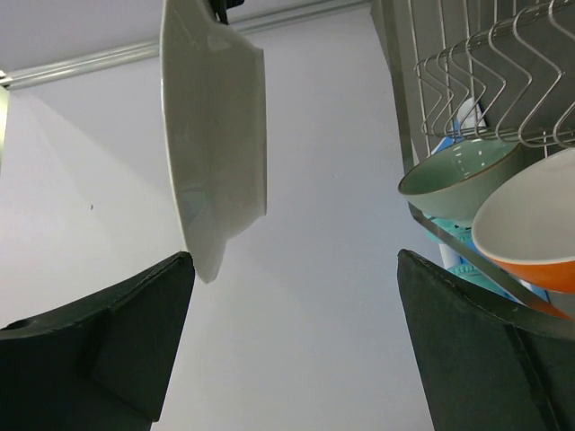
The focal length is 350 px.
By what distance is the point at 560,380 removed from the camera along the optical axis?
5.7 centimetres

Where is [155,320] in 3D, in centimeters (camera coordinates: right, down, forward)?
(-4.3, 3.3, 11.1)

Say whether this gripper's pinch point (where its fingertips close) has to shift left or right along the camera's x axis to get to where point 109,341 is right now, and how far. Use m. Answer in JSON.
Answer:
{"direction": "left", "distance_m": 0.045}

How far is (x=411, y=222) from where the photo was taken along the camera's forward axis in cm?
68.9

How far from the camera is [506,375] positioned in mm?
72

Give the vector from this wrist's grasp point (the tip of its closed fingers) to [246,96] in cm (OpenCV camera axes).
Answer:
(-2.7, -8.8, 5.1)

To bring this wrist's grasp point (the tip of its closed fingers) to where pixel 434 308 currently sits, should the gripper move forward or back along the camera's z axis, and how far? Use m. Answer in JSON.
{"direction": "back", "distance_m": 0.040}

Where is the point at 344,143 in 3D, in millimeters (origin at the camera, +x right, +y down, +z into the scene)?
(113, -157, 755)

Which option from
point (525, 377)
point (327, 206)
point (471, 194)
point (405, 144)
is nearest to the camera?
point (525, 377)

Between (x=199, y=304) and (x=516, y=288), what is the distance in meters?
0.570

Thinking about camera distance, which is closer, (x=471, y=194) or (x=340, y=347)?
(x=471, y=194)

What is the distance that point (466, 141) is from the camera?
0.380m

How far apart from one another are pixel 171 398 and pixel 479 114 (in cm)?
68.2

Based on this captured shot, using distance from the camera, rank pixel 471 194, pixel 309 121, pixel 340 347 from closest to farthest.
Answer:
1. pixel 471 194
2. pixel 340 347
3. pixel 309 121

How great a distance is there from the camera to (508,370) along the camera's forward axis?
7.0cm

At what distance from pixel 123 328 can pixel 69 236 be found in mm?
805

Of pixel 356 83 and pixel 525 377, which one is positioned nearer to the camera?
pixel 525 377

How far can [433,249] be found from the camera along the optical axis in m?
0.669

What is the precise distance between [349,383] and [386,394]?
6.7 centimetres

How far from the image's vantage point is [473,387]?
0.085 m

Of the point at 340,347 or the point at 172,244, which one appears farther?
the point at 172,244

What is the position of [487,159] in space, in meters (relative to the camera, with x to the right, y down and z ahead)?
(0.200, -0.058, 0.357)

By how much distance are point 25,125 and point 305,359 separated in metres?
0.870

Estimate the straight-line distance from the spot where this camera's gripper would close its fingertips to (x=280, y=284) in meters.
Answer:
0.545

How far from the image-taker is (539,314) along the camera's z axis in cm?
8.2

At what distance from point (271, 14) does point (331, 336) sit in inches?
28.78

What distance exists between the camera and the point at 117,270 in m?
0.727
